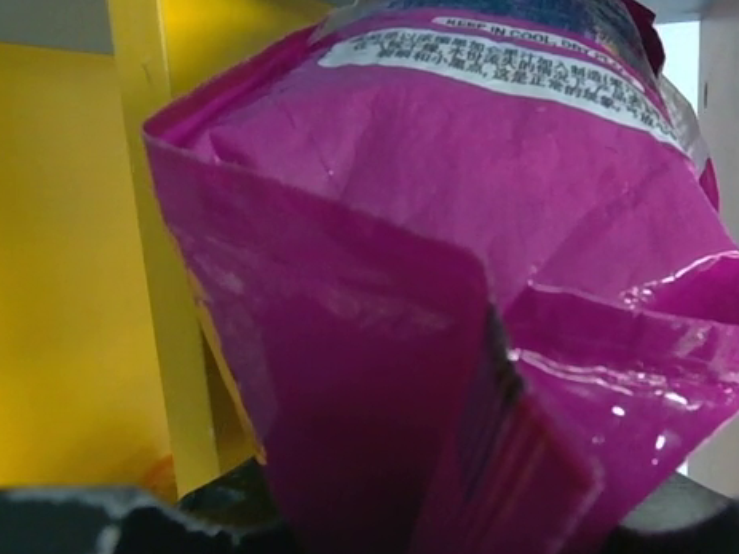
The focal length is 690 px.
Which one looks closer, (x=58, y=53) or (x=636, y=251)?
(x=636, y=251)

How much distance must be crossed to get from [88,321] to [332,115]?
25.4 cm

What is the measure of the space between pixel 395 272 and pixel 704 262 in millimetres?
34

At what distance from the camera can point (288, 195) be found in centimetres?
6.7

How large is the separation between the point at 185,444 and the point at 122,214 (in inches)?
7.32

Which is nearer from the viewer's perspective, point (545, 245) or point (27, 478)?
point (545, 245)

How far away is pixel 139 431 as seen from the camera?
0.334 meters

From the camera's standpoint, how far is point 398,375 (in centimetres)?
6.7

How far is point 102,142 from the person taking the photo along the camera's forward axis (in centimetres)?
31.3

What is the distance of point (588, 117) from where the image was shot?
8.2cm

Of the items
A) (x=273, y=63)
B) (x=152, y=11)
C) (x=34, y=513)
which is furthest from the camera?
(x=152, y=11)

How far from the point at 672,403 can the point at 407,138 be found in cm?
4.0

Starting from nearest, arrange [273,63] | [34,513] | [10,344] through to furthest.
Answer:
1. [34,513]
2. [273,63]
3. [10,344]

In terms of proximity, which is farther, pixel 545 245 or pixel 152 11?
pixel 152 11

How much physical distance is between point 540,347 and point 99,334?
0.921ft

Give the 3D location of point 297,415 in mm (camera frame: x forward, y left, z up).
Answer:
(72, 7, -14)

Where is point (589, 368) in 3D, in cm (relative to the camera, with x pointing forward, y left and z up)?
(6.3, -2.1, -0.9)

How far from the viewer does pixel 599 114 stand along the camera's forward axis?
0.083 meters

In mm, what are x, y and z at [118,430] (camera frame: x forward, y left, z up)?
(323, 109, -68)

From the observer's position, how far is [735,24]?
160mm

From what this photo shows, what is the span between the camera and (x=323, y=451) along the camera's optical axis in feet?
0.234

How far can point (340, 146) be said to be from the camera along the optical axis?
79 millimetres
